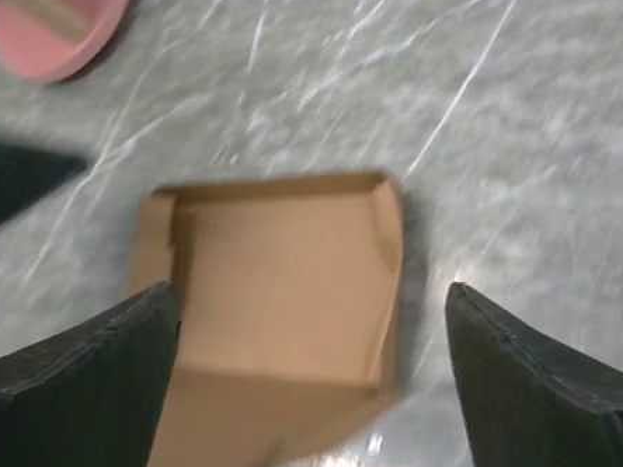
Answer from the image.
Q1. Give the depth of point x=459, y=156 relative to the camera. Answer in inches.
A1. Approximately 14.6 inches.

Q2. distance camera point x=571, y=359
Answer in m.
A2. Depth: 0.091 meters.

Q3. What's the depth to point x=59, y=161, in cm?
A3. About 34.7 centimeters.

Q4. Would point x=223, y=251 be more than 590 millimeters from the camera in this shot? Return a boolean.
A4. False

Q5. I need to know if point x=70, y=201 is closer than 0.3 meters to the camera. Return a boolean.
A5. False

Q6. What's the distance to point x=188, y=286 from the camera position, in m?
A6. Point x=188, y=286 sits about 0.445 meters away.

